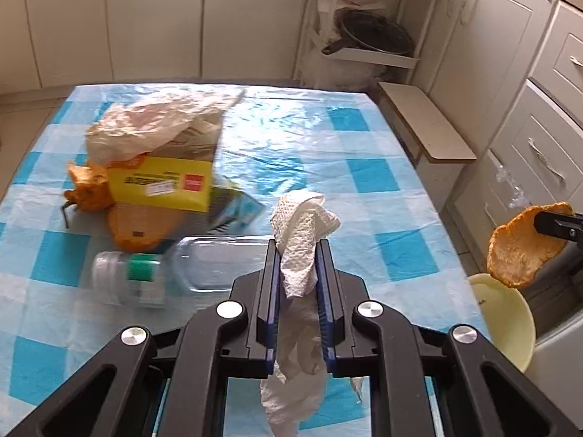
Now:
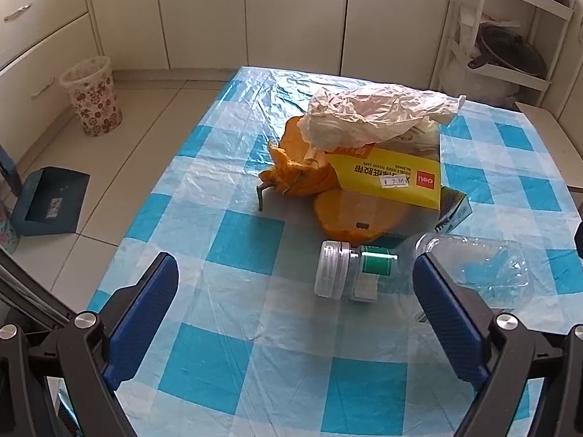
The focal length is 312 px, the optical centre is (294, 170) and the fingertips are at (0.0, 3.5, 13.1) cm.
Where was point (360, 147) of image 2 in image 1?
[131, 159]
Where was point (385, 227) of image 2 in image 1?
[161, 233]
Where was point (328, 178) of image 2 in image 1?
[111, 191]
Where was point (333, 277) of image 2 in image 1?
[105, 286]
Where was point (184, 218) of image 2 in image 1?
[15, 242]
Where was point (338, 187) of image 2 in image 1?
[114, 200]
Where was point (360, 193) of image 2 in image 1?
[131, 204]
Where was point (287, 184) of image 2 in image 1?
[80, 201]
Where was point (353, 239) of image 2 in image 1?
[133, 248]
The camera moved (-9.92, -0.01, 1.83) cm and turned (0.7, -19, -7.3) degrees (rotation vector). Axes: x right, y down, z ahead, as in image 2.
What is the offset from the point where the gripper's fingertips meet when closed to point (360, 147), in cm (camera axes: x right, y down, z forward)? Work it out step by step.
Same point in image 1: (131, 159)
Lens distortion: too large to triangulate
Depth ≈ 24.6 cm
Right of the camera = (x − centre x) × depth / focal length = (360 − 294) × 24.6 / 312 = 5.2 cm
Down from the camera = (y − centre y) × depth / focal length = (147 − 170) × 24.6 / 312 = -1.8 cm
Offset = (right, down, depth) − fingertips = (5.2, -1.8, 24.6) − (0.0, 3.5, 13.1) = (5.2, -5.3, 11.5) cm
Between the fingers? no
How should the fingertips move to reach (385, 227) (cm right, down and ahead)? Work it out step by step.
Same point in image 1: (161, 233)
Lens distortion: too large to triangulate
Depth ≈ 22.6 cm
Right of the camera ≈ 6.9 cm
Down from the camera ≈ 4.3 cm
Offset = (right, down, depth) − fingertips = (6.9, 4.3, 22.6) − (0.0, 3.5, 13.1) = (6.9, 0.8, 9.5) cm
Between the fingers? no
